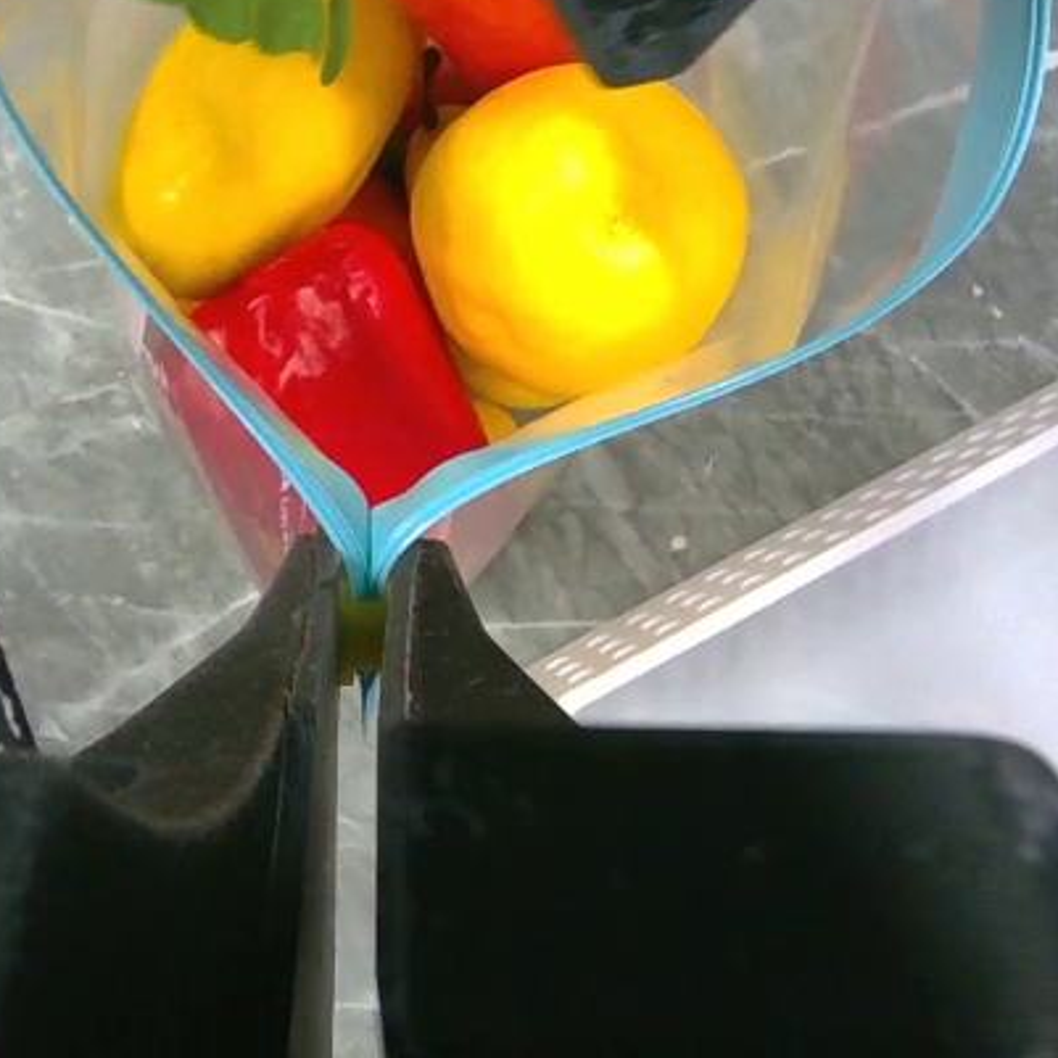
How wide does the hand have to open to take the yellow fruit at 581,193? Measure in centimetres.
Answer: Just about 7.0 centimetres.
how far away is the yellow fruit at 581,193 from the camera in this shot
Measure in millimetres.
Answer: 235 millimetres, roughly.
